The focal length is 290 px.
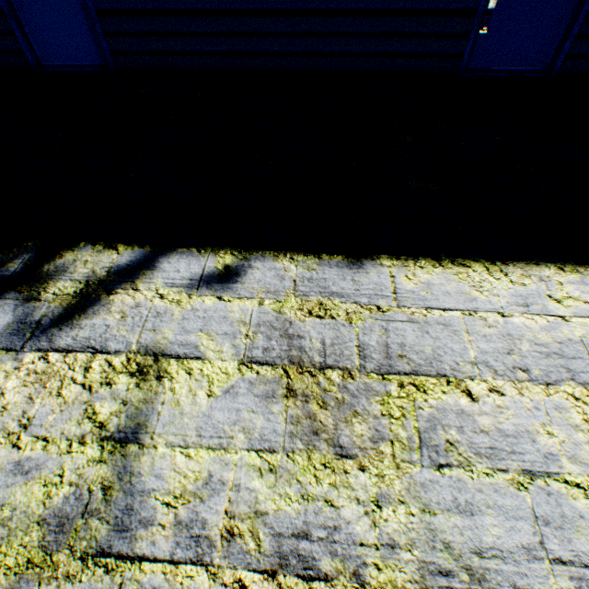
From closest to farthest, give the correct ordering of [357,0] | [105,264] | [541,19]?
[105,264] → [357,0] → [541,19]

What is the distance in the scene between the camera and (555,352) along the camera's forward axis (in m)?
1.47

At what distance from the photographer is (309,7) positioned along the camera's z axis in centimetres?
302

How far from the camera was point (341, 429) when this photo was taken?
1291 millimetres

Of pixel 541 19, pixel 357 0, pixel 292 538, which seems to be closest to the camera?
pixel 292 538

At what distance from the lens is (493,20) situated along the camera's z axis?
7805 millimetres

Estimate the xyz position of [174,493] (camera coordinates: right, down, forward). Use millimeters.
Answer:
(-477, 791, 1169)

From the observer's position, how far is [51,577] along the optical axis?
104 centimetres

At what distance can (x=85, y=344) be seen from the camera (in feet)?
5.06

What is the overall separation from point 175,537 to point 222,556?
0.19 m

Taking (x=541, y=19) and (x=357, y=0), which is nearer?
(x=357, y=0)

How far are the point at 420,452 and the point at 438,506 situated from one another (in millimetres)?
187

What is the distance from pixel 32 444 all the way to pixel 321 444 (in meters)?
1.25

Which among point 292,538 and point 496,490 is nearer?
point 292,538

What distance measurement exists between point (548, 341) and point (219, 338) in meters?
1.70

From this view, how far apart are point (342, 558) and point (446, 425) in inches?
26.0

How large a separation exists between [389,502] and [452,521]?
0.23m

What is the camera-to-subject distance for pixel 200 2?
3053 millimetres

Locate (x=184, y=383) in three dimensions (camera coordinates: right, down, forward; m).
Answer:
(-0.53, 0.43, 1.42)

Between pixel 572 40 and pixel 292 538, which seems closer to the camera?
pixel 292 538

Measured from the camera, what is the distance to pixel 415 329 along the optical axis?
5.12ft

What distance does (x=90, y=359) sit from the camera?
1.49 meters

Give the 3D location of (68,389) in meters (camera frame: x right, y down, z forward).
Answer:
(-1.08, 0.46, 1.41)
